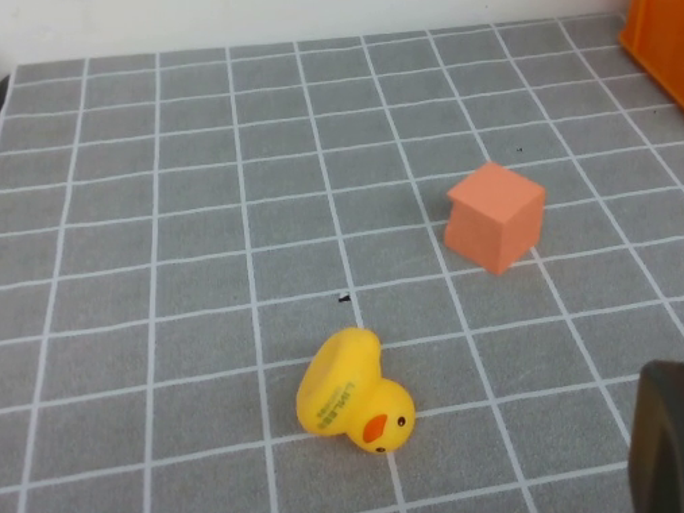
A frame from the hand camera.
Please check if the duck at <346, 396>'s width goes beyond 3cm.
yes
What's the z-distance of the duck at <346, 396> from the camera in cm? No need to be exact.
around 32cm
